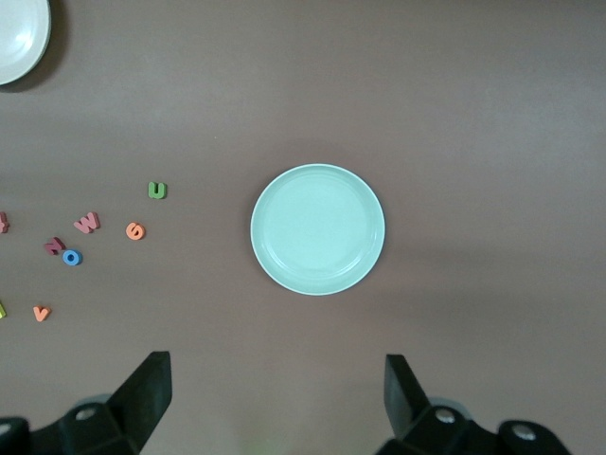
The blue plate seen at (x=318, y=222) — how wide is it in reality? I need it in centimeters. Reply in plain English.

Measured across, the blue plate seen at (x=318, y=222) comes to 19.7 cm.

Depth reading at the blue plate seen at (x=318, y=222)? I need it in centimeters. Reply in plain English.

The blue plate seen at (x=318, y=222) is at a depth of 55.9 cm.

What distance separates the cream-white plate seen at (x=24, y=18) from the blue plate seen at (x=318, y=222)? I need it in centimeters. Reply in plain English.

The cream-white plate seen at (x=24, y=18) and the blue plate seen at (x=318, y=222) sit about 49.6 cm from each other.

